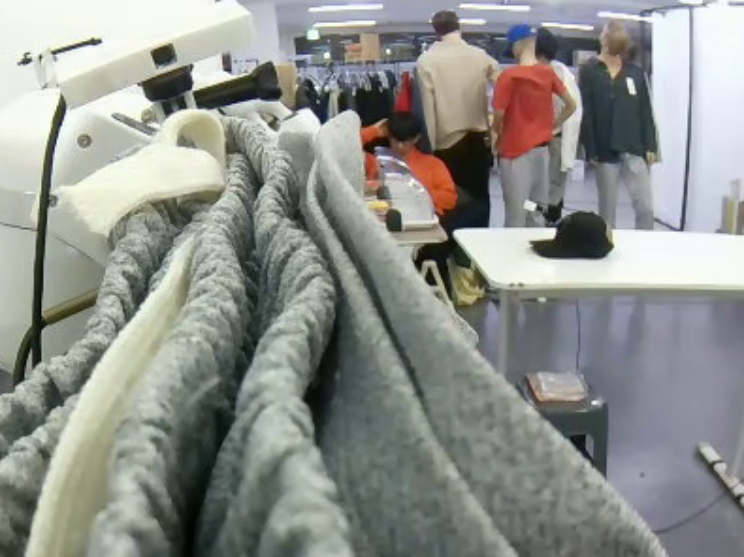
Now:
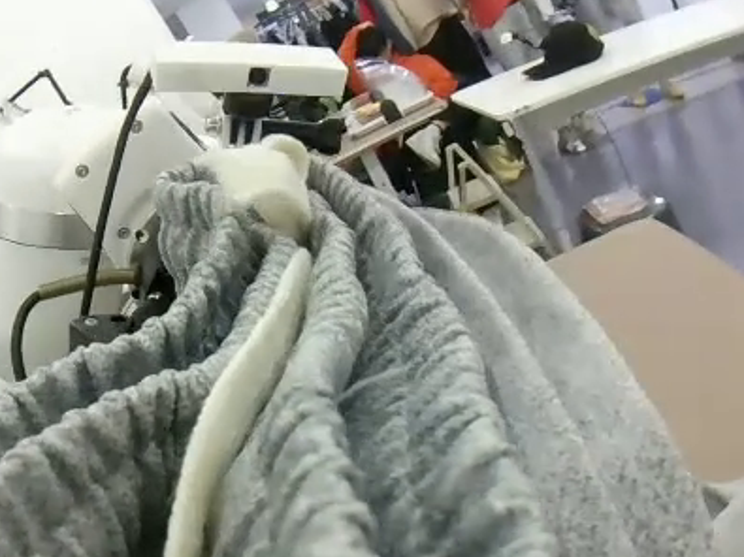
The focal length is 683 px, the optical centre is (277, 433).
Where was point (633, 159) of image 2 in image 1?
[587, 334]
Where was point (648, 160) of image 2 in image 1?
[599, 341]
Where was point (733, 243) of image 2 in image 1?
[646, 451]
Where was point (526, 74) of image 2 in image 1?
[531, 244]
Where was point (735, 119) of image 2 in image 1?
[694, 331]
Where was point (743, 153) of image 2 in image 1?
[688, 367]
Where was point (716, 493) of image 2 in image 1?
out of view
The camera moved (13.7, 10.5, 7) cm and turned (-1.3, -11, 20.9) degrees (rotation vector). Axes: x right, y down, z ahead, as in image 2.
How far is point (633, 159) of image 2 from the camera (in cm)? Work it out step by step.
Match in image 1: (587, 334)
Lens distortion: too large to triangulate
Depth by eye ≈ 300.2 cm
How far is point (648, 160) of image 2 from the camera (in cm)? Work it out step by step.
Match in image 1: (599, 341)
Lens distortion: too large to triangulate
Depth by eye ≈ 289.2 cm
